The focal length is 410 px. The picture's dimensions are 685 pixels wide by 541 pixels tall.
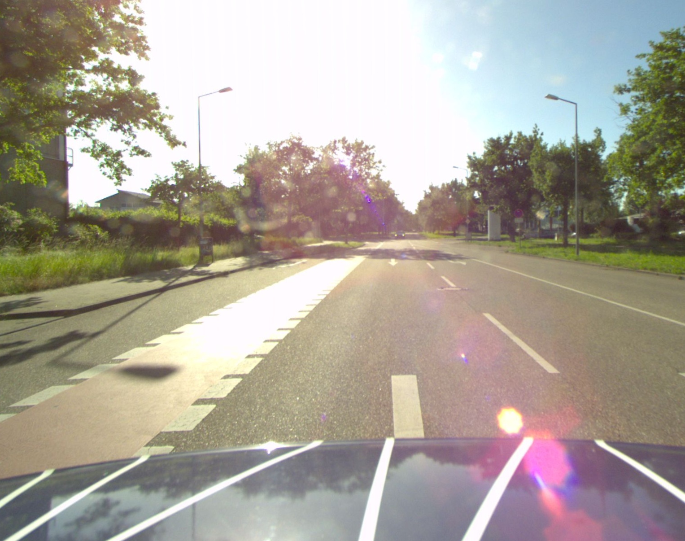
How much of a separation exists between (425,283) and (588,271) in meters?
8.00

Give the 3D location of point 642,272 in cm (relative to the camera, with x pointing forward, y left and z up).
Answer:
(1399, -1122, -12)

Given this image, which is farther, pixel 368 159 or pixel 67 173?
pixel 368 159

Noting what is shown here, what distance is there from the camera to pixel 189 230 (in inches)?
1149

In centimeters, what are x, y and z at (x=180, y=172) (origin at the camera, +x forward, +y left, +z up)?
(2402, 897, 561)

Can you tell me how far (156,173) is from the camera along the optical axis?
77.4 feet

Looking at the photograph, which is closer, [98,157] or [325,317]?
[325,317]

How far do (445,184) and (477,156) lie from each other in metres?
36.7

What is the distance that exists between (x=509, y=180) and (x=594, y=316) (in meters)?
32.0

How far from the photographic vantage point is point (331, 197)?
37.2 metres

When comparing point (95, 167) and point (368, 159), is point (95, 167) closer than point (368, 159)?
Yes

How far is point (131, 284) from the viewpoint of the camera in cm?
1432

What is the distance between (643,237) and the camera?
31215mm

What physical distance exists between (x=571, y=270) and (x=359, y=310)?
11.5 meters

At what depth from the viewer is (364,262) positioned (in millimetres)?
21358

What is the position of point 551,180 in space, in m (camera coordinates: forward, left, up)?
(23.75, -13.17, 5.62)

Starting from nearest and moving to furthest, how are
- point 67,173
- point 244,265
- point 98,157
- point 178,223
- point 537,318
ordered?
point 537,318 → point 98,157 → point 244,265 → point 178,223 → point 67,173

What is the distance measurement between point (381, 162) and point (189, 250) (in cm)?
2129

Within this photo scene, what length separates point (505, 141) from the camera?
115 feet

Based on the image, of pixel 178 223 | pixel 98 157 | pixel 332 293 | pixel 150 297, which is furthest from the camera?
pixel 178 223

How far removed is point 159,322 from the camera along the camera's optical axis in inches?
342

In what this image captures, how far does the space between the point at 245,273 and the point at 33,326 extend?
31.2 feet

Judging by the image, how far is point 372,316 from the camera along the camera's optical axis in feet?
26.5
